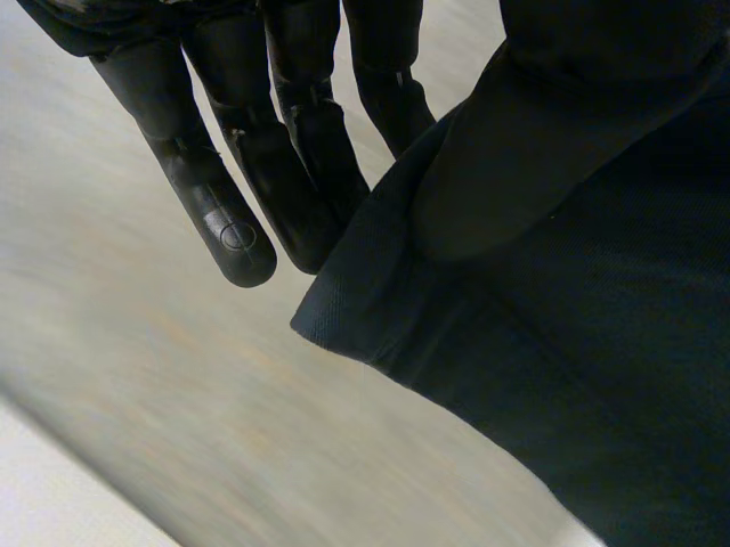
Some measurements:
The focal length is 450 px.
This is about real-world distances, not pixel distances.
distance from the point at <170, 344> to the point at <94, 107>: 14 inches
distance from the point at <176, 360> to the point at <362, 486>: 12 inches
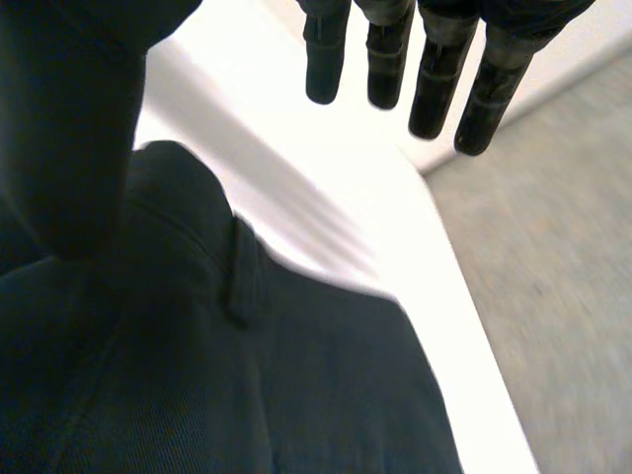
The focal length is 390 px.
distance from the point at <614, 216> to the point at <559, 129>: 8 inches
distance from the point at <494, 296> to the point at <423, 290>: 8 inches
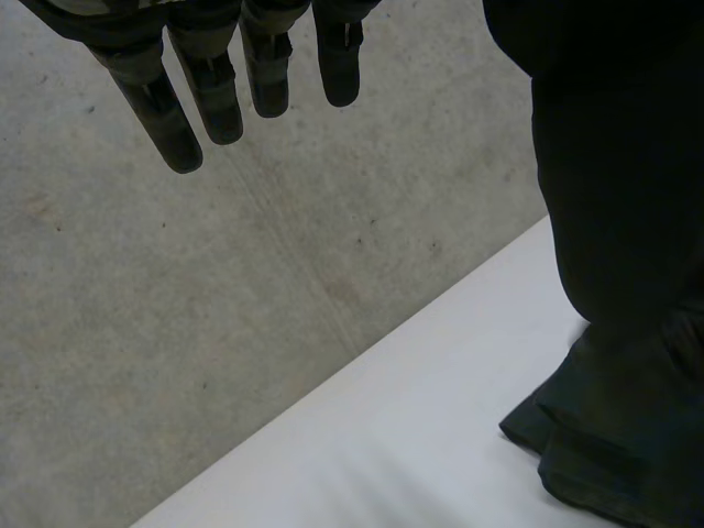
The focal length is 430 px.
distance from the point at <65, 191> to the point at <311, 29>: 17 inches
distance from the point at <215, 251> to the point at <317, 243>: 6 inches
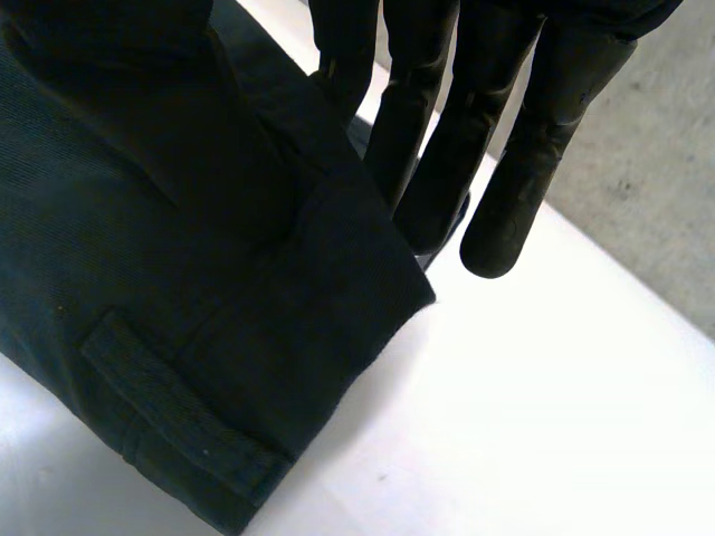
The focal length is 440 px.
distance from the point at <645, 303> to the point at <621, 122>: 9 inches
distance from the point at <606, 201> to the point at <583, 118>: 4 inches
